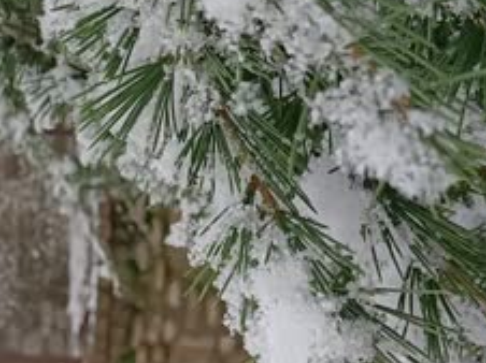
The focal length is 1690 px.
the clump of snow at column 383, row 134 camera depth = 790mm.
